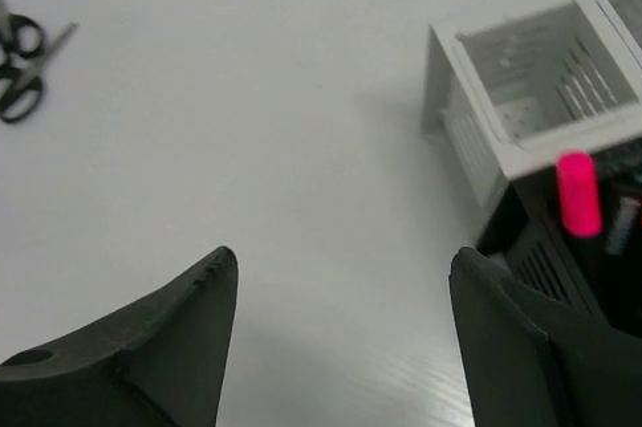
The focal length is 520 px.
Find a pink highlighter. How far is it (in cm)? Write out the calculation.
Location: (577, 195)
Edges: (573, 153), (589, 279)
Size in the image = sqrt((589 - 573)**2 + (279 - 153)**2) = 127 px
True size ~ 6.3 cm
Depth = focal length * true size / size in the image = 520 * 6.3 / 127 = 25.8 cm
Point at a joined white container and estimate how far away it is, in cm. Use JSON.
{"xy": [470, 142], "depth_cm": 34.7}
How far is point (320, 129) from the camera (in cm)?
43.3
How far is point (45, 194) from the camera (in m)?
0.428
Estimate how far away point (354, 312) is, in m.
0.372
